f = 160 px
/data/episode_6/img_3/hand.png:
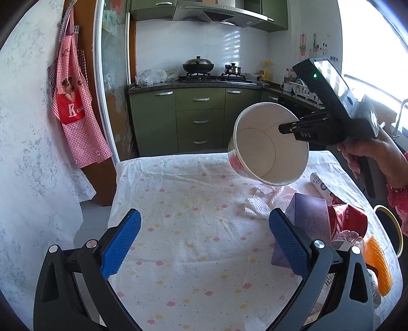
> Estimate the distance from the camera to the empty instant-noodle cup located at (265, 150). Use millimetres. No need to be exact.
About 277 mm.
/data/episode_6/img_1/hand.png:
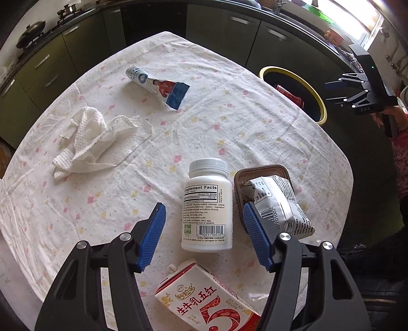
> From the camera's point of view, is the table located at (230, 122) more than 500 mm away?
no
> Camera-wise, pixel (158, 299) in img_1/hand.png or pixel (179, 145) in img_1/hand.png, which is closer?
I'd say pixel (158, 299) in img_1/hand.png.
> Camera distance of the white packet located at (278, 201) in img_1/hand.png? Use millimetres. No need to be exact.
The depth is 124 mm.
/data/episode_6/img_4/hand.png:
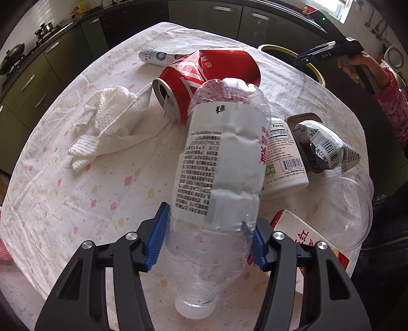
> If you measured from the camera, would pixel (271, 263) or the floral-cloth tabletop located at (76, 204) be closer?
Pixel (271, 263) is in front.
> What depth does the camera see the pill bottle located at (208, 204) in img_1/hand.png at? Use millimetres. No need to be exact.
The pill bottle located at (208, 204) in img_1/hand.png sits about 124 mm away.
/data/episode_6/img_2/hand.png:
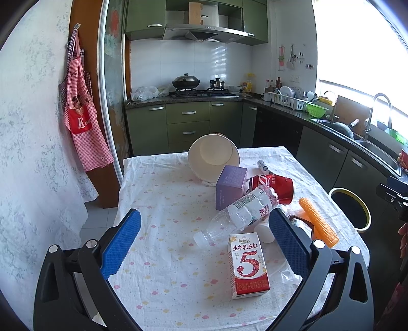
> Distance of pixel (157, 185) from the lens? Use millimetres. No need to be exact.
Pixel (157, 185) sits about 421 mm away.
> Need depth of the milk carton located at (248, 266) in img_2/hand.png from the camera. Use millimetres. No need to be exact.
I'd say 198 mm.
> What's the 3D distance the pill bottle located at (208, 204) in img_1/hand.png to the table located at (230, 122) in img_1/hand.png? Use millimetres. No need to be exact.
Roughly 133 mm in a straight line.
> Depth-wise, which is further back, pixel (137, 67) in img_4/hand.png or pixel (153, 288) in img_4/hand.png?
Pixel (137, 67) in img_4/hand.png lies farther out.
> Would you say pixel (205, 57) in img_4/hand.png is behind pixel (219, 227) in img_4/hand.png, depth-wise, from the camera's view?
yes
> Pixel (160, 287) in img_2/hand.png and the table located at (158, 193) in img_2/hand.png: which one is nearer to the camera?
Pixel (160, 287) in img_2/hand.png is closer to the camera.
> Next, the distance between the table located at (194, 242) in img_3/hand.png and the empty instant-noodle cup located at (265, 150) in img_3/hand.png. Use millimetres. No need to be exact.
My estimate is 203 mm.
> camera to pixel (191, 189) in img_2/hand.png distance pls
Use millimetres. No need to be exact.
Roughly 409 mm.
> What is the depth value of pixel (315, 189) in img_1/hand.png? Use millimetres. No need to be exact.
About 190 mm from the camera.
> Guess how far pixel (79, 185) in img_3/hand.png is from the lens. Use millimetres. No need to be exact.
Pixel (79, 185) in img_3/hand.png sits about 774 mm away.
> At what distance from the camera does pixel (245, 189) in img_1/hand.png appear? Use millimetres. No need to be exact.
It's about 151 mm away.
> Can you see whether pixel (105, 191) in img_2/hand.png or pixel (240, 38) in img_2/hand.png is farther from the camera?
It would be pixel (240, 38) in img_2/hand.png.
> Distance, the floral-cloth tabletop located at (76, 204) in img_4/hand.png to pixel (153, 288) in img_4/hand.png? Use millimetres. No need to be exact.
I get 119 mm.
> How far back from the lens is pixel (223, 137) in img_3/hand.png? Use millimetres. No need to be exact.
Estimated at 1596 mm.
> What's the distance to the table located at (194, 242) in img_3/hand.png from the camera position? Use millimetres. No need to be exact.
210 mm or so.
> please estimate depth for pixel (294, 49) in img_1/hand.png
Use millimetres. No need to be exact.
Around 464 mm.
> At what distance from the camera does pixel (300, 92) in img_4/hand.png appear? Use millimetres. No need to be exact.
Looks like 209 mm.
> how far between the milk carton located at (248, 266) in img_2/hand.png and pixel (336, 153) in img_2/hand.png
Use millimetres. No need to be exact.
Somewhere around 927 mm.
